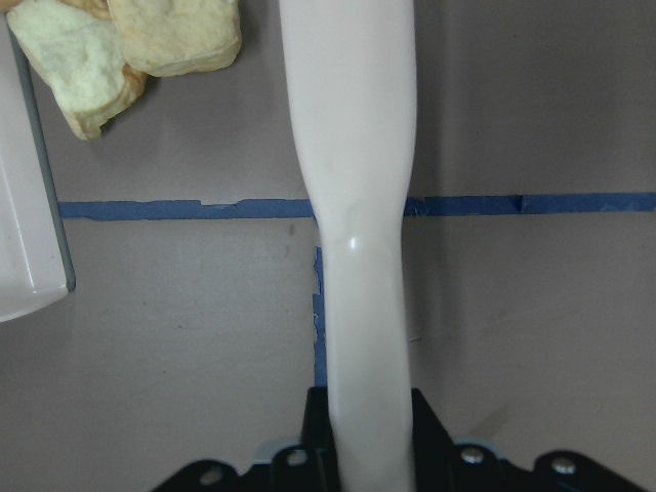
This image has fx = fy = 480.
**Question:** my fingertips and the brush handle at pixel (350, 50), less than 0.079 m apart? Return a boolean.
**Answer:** False

